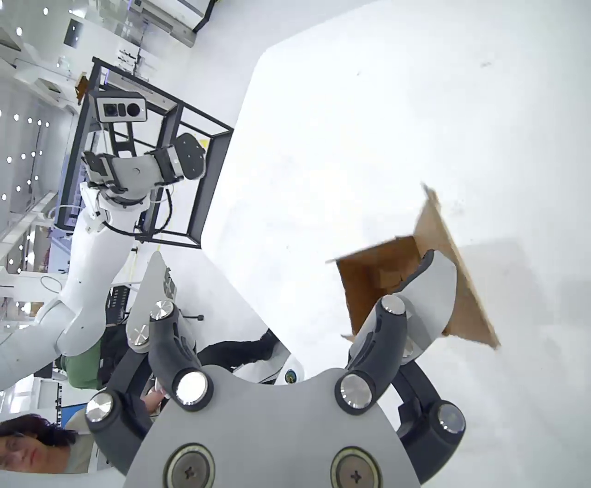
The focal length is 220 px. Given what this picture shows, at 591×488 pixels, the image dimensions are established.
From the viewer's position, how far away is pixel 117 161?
0.905 ft

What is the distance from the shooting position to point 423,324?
7.5 centimetres

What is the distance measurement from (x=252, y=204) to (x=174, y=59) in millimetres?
4615

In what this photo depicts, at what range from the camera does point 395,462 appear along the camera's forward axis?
0.045 metres

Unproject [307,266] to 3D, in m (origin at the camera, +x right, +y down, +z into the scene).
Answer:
(0.044, 0.053, 0.369)

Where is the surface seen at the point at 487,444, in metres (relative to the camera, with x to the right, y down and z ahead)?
(0.191, 0.191, 0.168)

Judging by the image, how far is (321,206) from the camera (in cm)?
36.8

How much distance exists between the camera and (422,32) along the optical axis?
10.73 inches

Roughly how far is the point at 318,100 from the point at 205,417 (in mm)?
472

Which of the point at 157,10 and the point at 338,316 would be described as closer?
the point at 338,316

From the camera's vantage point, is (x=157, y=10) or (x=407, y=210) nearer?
(x=407, y=210)

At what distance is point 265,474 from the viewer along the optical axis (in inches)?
1.71

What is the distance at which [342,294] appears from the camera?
1.022 ft

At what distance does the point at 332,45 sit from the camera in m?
0.399

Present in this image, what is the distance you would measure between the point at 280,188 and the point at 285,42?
1.256 feet

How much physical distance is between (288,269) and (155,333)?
1.085ft

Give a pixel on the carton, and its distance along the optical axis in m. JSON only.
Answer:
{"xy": [378, 272], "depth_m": 0.270}

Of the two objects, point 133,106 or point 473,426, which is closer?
point 473,426
